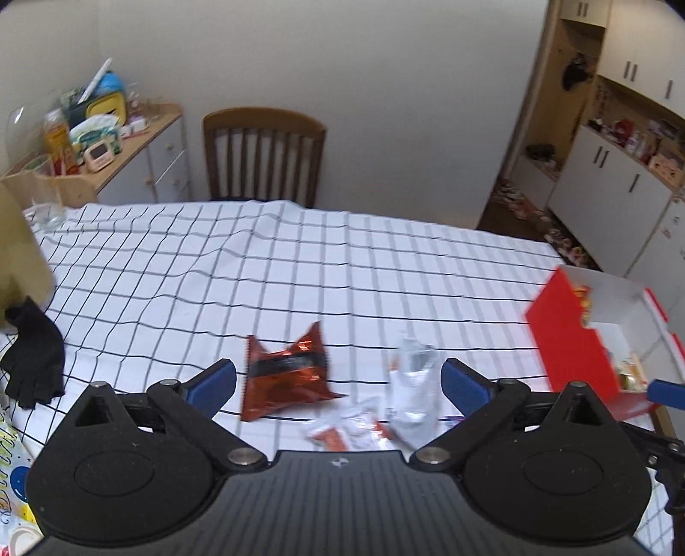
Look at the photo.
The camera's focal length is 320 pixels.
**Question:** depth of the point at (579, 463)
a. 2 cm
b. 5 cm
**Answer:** b

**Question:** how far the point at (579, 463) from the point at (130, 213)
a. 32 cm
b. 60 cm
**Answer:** b

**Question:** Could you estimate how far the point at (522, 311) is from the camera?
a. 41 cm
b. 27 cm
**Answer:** a

